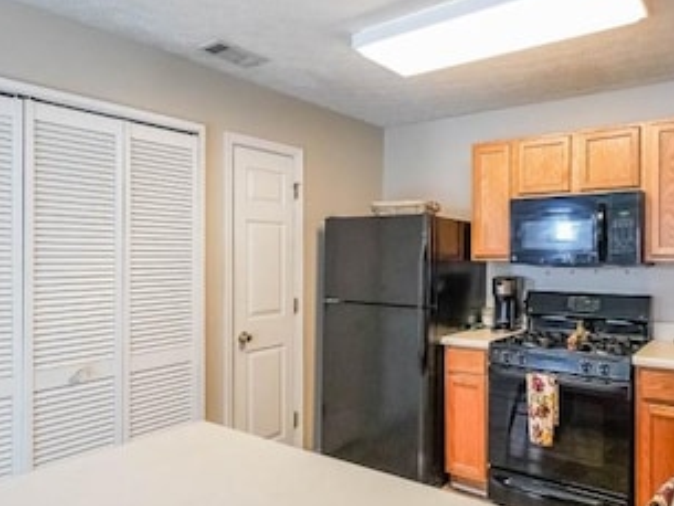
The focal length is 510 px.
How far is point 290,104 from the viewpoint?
343 cm

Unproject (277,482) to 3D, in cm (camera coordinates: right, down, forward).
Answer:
(-11, 48, 112)

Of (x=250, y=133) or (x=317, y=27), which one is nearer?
(x=317, y=27)

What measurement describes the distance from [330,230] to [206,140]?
3.02ft

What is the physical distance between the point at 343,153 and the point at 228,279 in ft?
4.20

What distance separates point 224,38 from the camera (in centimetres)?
259

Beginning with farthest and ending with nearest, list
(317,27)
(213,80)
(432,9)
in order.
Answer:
(213,80), (317,27), (432,9)

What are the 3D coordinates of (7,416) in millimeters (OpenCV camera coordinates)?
(-1283, 666, 2388)

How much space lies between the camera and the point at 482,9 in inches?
73.8

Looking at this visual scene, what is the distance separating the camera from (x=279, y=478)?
44.9 inches

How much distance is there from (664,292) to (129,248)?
2.91 m

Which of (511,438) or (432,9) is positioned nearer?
(432,9)

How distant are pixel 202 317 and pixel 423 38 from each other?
6.05 feet

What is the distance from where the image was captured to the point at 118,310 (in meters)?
2.69

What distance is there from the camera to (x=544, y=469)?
2.45 meters

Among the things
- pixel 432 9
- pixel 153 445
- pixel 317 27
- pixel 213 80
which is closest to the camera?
pixel 153 445

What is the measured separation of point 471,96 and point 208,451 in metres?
2.65

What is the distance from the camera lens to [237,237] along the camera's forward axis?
3200mm

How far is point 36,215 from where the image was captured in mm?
2456

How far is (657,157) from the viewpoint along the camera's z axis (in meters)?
2.46

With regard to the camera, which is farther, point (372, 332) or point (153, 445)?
point (372, 332)

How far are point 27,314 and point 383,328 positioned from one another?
1.70 m

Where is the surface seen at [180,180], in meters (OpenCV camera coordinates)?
(-0.77, -0.38, 2.90)
